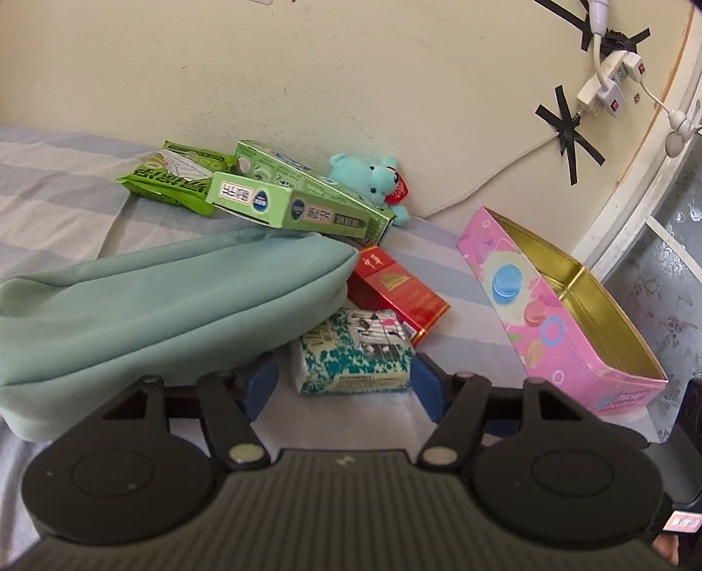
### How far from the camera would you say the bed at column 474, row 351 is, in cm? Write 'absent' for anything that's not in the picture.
26.8 cm

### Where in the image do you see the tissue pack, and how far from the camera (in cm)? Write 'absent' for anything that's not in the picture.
column 355, row 351, 18.2 cm

